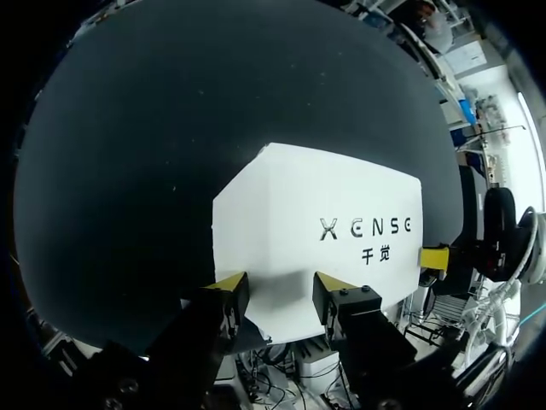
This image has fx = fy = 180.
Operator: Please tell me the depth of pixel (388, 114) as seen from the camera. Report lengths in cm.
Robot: 22.5 centimetres.
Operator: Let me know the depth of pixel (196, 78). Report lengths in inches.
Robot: 5.3 inches.
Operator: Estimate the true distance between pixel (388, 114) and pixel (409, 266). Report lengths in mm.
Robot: 234 millimetres.
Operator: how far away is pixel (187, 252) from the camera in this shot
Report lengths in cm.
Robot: 13.2 centimetres.
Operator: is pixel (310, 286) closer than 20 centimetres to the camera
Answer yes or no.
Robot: Yes.
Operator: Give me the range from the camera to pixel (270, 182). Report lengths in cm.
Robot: 12.2 centimetres.
